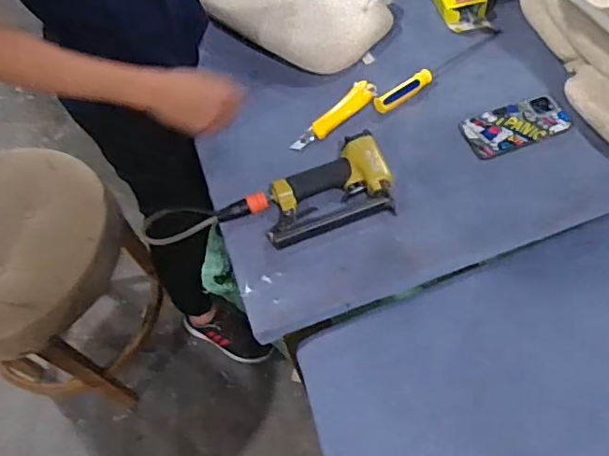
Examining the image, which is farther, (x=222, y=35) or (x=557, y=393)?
(x=222, y=35)

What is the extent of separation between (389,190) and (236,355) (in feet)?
3.08

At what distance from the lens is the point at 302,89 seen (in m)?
0.94

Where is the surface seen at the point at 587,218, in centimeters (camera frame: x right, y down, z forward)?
(42.5, -1.5, 78.3)

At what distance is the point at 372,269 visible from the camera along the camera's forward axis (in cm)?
76.6

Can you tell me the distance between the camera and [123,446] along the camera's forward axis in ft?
5.17

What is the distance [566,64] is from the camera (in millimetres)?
862

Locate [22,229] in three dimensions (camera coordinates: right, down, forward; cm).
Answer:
(-55.6, 0.3, 110.9)

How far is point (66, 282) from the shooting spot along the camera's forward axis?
3.516ft

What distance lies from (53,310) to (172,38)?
59.6cm

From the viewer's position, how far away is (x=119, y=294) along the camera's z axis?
1.74 m

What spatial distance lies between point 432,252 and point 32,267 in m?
0.78

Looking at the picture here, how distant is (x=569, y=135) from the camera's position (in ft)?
2.69

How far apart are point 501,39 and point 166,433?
4.394 feet

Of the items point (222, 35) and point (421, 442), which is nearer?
point (421, 442)

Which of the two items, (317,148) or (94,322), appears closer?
(317,148)

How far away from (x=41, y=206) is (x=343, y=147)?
26.40 inches

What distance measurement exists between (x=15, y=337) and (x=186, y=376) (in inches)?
25.27

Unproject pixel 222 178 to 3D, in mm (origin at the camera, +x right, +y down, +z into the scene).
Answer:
(-131, -79, 879)

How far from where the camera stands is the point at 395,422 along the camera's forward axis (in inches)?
26.77

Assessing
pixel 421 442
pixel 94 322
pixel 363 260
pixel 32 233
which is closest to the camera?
pixel 421 442

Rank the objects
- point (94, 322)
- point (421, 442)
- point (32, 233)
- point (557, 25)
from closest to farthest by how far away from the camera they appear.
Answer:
point (421, 442), point (557, 25), point (32, 233), point (94, 322)

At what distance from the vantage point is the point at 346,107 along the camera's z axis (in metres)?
0.88
